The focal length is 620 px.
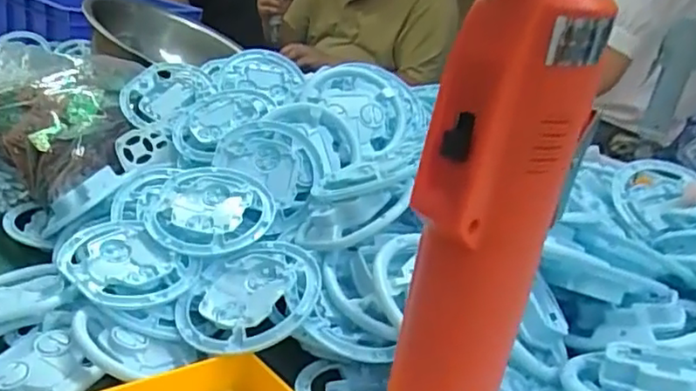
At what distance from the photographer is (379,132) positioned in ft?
2.063

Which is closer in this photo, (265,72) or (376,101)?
(376,101)

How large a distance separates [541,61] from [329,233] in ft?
1.080

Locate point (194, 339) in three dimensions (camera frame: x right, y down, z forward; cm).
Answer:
(-10.4, 9.7, 40.5)

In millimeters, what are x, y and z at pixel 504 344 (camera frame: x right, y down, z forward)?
(46, 45, 195)

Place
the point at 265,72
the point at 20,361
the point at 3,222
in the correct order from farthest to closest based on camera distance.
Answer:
1. the point at 265,72
2. the point at 3,222
3. the point at 20,361

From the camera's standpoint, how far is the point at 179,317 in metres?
0.435

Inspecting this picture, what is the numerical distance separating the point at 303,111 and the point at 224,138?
0.080 metres

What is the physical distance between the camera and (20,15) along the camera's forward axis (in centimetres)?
116.6

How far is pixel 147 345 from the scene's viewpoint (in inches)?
15.92

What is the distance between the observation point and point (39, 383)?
370 mm

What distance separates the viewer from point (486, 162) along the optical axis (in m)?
0.162

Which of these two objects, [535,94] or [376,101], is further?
[376,101]

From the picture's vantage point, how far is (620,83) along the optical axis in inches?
46.08

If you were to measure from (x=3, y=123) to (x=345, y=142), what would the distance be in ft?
1.136

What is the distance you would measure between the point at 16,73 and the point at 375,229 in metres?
0.470

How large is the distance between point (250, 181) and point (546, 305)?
253mm

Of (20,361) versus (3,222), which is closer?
(20,361)

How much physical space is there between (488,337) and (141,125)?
0.511 m

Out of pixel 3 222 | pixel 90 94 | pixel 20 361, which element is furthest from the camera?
pixel 90 94

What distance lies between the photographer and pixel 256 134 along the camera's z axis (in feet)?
1.855

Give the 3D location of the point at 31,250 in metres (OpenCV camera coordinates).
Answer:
(-0.285, 0.050, 0.523)

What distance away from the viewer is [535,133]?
16.3 centimetres
